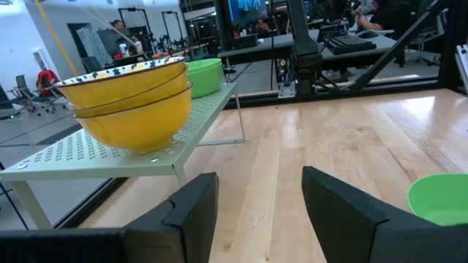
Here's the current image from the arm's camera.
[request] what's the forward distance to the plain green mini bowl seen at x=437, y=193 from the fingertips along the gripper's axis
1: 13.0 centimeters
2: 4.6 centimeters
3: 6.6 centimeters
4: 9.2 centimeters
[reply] 1
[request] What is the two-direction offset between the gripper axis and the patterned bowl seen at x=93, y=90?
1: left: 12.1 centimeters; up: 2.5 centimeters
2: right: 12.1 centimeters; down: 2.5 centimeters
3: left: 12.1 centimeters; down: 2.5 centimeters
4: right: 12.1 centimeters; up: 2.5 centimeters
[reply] 1
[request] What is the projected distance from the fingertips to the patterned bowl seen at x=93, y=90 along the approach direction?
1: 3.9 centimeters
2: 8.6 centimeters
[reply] 2
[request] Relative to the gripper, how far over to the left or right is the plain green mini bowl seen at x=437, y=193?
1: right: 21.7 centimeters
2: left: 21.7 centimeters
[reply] 1
